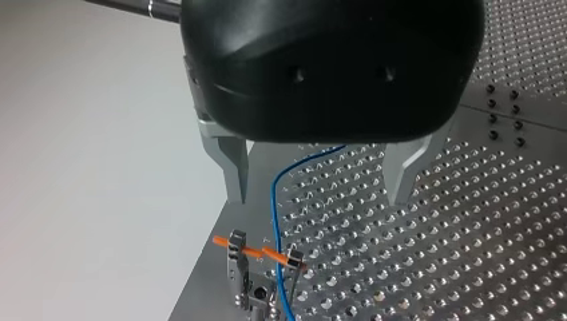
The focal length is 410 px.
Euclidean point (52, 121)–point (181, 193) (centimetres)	17.3
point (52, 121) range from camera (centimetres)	43.5
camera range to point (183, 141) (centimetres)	43.6
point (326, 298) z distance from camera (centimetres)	32.9
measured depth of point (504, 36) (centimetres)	62.0
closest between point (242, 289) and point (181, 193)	point (242, 289)
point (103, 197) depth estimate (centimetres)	37.9
